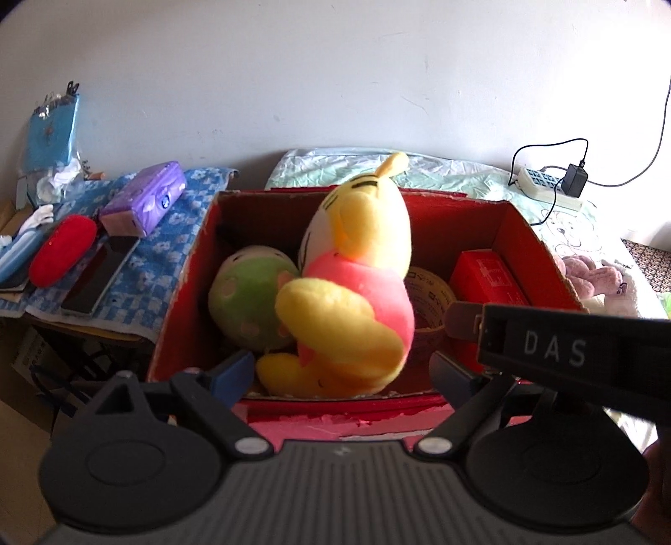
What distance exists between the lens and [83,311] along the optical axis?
0.284 meters

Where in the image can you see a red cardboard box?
[184, 290]

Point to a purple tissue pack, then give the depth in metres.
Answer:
(144, 198), 0.386 metres

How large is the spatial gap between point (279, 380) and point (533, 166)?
2.595ft

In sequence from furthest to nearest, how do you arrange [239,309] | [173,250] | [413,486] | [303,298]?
1. [173,250]
2. [239,309]
3. [303,298]
4. [413,486]

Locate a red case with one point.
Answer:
(63, 250)

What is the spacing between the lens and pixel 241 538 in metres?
0.034

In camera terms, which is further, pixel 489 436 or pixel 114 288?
pixel 114 288

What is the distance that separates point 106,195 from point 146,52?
0.321 meters

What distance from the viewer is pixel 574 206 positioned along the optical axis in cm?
53.9

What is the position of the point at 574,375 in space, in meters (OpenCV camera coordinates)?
(0.061, 0.026, 0.065)

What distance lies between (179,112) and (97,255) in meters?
0.366

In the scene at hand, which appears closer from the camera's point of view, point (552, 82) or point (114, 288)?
point (114, 288)

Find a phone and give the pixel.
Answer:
(100, 276)

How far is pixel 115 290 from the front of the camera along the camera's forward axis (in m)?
0.330

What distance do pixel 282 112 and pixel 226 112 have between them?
0.120 meters

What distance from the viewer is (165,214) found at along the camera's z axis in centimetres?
45.4

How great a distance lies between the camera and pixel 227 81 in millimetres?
508

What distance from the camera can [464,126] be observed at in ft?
1.985

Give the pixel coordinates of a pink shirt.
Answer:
(356, 268)

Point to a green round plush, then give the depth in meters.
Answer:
(248, 294), 0.204 meters

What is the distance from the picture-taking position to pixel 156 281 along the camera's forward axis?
1.157ft

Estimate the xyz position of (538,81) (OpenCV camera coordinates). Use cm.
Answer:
(44.4, -46.0, 51.3)
